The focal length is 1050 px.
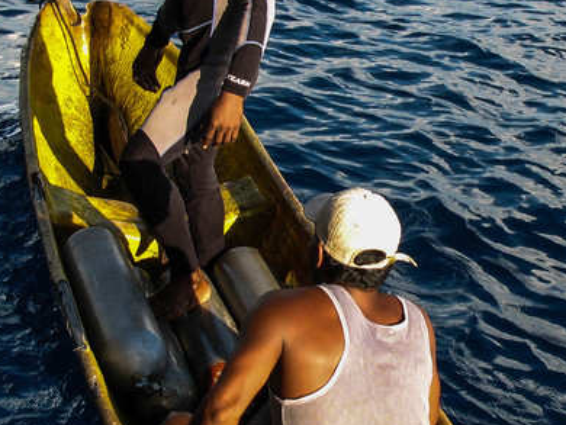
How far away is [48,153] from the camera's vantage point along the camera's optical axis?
8204 millimetres

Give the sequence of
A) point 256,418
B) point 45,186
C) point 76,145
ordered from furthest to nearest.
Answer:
point 76,145
point 45,186
point 256,418

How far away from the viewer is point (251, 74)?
5952mm

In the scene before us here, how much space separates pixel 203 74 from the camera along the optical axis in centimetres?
623

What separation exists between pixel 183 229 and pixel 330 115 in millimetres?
4564

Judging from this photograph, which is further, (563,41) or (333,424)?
(563,41)

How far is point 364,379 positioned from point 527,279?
4.86 metres

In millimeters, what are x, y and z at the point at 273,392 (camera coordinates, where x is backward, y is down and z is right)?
(-4087, 692, -38)

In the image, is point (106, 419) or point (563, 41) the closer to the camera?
point (106, 419)

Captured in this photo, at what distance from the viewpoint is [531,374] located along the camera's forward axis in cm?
751

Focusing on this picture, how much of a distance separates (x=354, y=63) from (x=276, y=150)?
8.01ft

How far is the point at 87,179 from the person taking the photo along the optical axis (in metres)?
8.62

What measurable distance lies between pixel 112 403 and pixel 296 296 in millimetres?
2051

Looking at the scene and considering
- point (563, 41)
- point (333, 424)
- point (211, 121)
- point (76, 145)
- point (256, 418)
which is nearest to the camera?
point (333, 424)

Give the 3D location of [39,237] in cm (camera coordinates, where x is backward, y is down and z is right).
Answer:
(-736, 18, -172)

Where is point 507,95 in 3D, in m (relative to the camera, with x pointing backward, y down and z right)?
(-11.69, -1.30, 2.47)

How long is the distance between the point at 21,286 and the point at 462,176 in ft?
14.6

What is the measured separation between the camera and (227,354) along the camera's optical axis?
20.6 feet

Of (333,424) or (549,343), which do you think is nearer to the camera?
(333,424)

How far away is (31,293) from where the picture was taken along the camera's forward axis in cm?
738

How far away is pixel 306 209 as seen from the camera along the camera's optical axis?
4.59 metres

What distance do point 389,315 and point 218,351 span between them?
2.35 m

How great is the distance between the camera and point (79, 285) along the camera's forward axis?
6.47 meters
